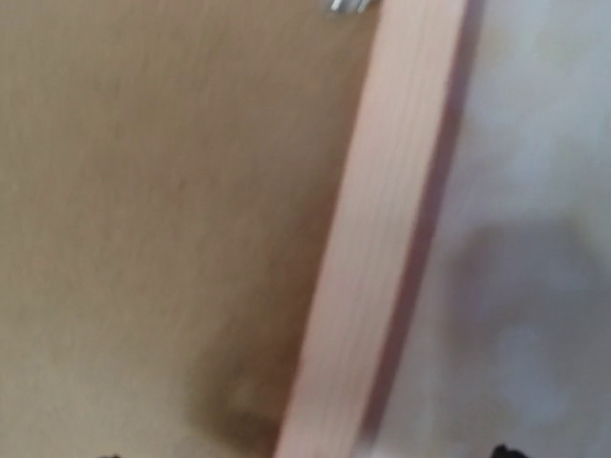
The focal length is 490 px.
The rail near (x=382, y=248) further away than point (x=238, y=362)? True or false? False
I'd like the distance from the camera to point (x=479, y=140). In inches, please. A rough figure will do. 4 in
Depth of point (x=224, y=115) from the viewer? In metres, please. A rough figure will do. 0.11 m
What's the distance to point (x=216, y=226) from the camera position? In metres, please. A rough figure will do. 0.12 m
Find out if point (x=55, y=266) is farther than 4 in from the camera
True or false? True
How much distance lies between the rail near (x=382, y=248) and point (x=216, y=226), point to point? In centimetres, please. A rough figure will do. 4 cm
